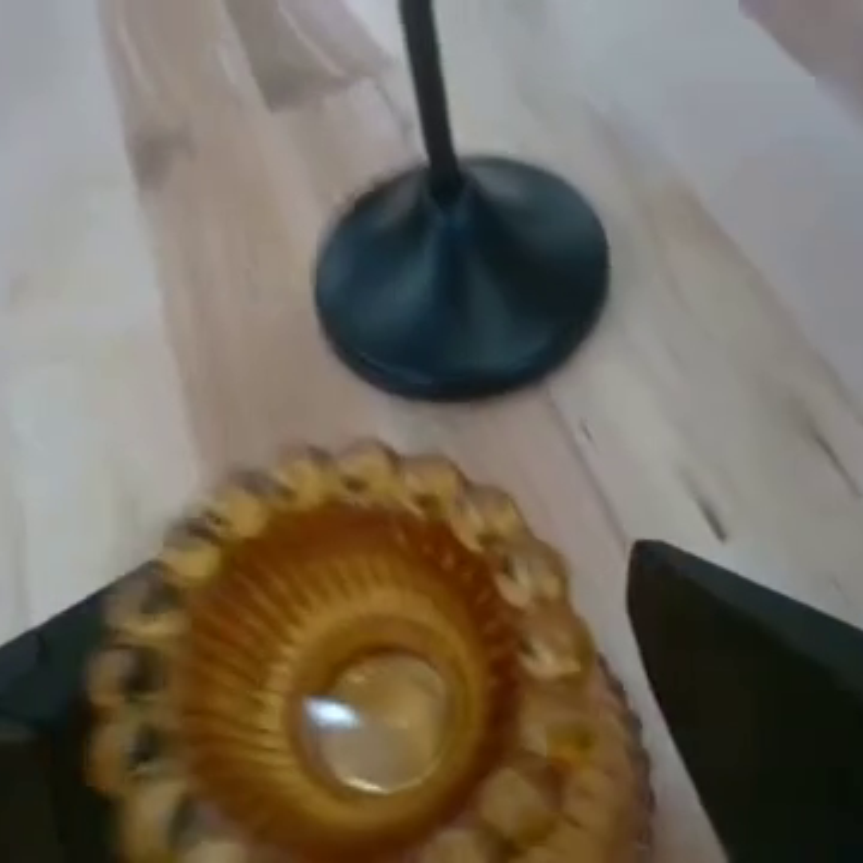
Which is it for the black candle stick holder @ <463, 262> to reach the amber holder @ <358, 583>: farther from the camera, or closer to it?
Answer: closer
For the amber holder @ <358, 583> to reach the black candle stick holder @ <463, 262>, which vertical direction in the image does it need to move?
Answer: up
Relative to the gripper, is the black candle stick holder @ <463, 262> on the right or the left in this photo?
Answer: right
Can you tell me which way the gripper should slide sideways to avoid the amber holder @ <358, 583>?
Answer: right
